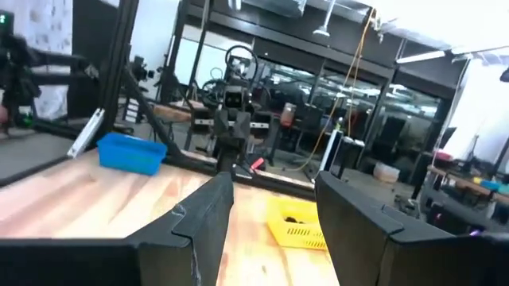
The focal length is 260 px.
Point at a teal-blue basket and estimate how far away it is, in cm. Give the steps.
Pixel: (131, 154)
Edge pixels: (98, 147), (161, 159)
Span in the image = sqrt((161 - 98)^2 + (159 - 147)^2) = 64 px
True span: about 14.2 cm
Depth = focal length * true span / span in the image = 260 * 14.2 / 64 = 57.7 cm
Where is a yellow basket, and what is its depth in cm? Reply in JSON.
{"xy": [296, 234], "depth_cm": 49.4}
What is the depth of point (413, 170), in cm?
472.0
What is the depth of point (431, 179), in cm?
361.5
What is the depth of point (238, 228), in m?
0.52
